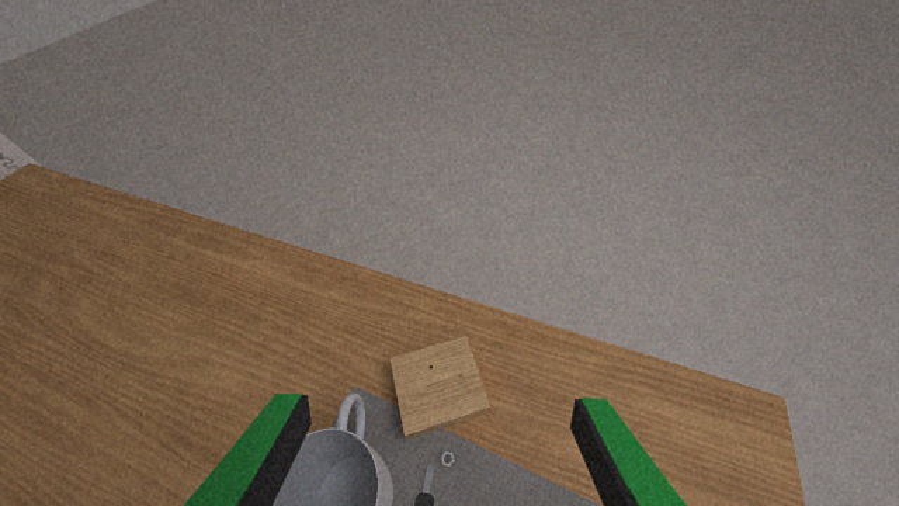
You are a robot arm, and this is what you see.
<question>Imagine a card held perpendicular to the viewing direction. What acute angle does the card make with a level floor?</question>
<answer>37°</answer>
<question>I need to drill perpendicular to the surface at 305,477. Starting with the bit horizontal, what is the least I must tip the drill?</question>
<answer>5°</answer>
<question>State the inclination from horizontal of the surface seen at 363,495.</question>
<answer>0°</answer>
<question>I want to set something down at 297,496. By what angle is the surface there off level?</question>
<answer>85°</answer>
